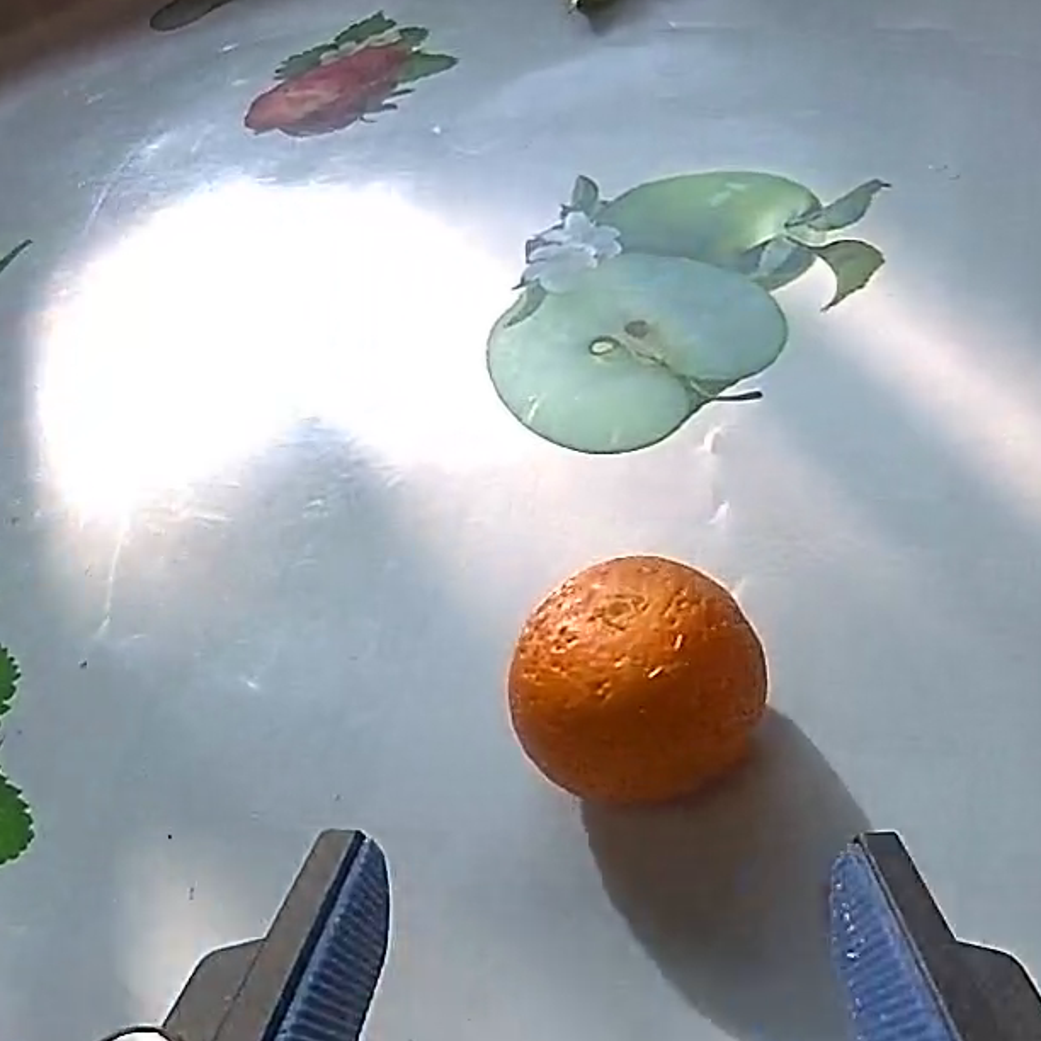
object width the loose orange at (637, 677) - 3.5 cm.
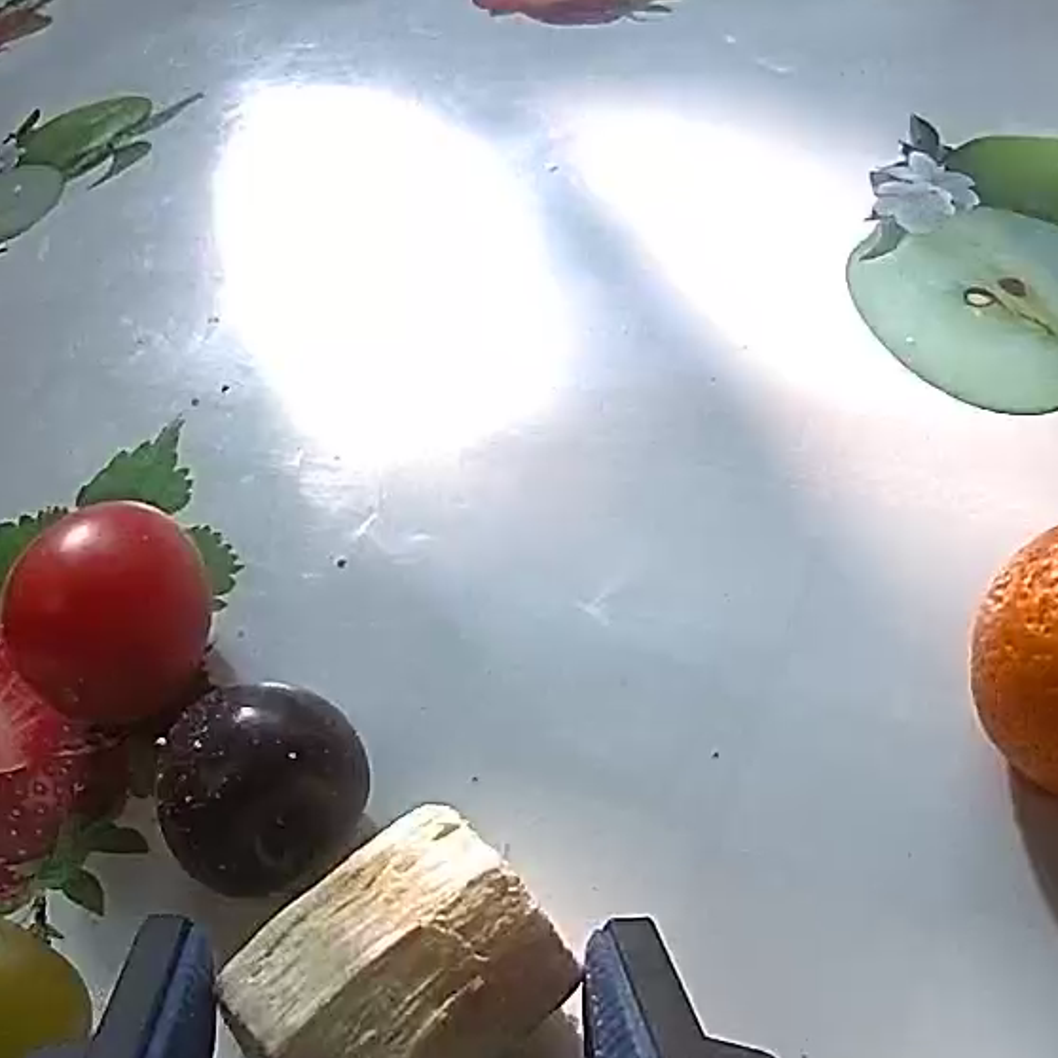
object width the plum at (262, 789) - 2.7 cm.
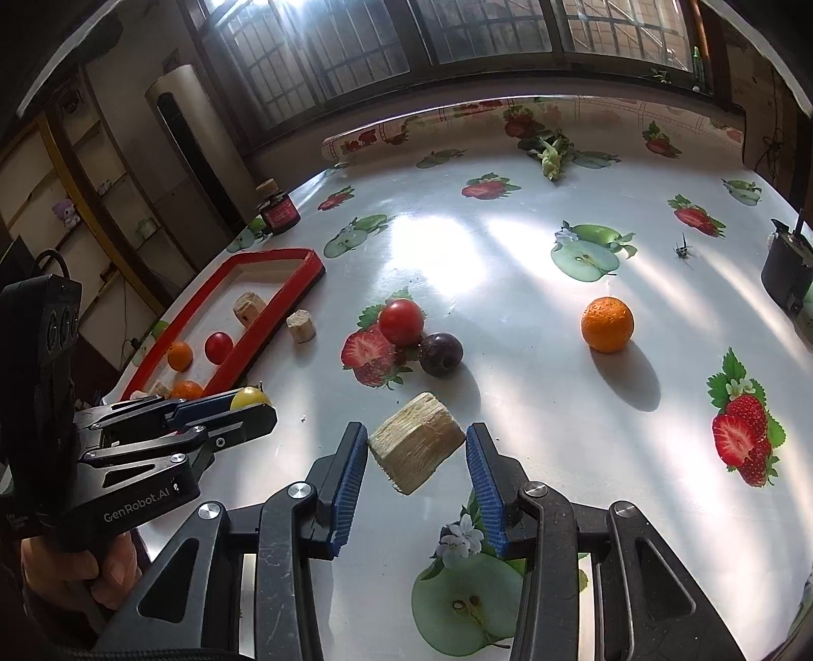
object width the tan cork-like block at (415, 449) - 3.4 cm.
